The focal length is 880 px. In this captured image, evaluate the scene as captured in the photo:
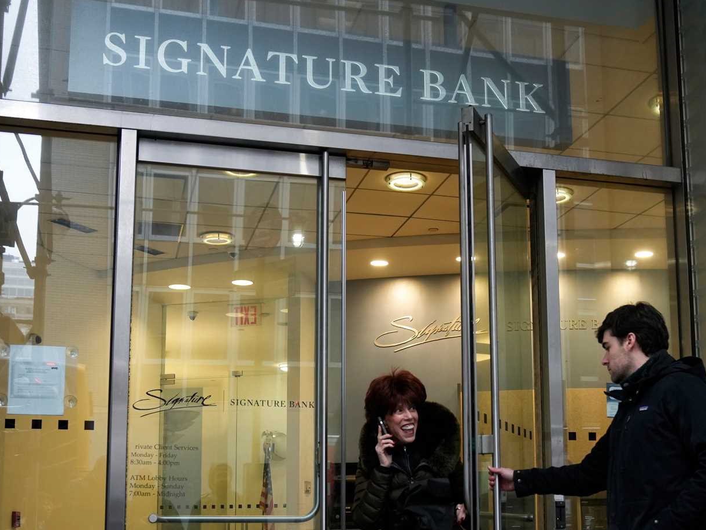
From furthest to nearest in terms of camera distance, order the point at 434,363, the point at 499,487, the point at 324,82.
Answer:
the point at 434,363 > the point at 324,82 > the point at 499,487

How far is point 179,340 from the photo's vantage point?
3884 mm

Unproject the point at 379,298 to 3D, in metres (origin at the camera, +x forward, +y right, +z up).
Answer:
(10.31, 0.31, -0.39)

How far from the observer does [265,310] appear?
4.01m

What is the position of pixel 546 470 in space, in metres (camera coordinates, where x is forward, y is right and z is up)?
(3.55, 0.78, -0.82)

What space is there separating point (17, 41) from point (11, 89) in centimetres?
22

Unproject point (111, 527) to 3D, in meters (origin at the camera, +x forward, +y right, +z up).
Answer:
(3.63, -0.99, -1.08)

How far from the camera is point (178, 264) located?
12.9 ft

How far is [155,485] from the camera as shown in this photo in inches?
147

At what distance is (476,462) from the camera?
10.7 feet

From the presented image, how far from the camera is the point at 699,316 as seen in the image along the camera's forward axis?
453cm

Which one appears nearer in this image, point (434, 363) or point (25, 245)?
point (25, 245)

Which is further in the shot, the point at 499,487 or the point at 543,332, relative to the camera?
the point at 543,332

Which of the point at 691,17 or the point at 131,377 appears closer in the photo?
the point at 131,377

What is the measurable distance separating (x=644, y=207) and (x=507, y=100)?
95cm

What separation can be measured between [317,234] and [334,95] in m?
0.69

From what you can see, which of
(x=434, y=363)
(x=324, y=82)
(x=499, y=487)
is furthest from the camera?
(x=434, y=363)

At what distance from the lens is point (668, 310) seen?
4.64m

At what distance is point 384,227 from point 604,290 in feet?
10.2

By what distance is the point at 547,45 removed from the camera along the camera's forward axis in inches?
183

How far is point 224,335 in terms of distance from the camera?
3.96 meters

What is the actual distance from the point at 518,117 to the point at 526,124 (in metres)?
0.05

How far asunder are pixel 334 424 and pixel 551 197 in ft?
5.29
